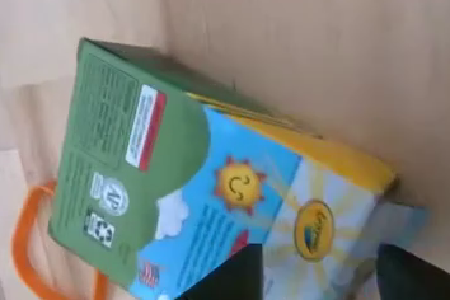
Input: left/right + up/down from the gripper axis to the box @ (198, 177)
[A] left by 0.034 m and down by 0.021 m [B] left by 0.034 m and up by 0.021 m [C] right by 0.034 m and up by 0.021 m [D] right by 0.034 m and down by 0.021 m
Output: B
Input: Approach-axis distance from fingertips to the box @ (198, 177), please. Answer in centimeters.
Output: 1.0 cm.
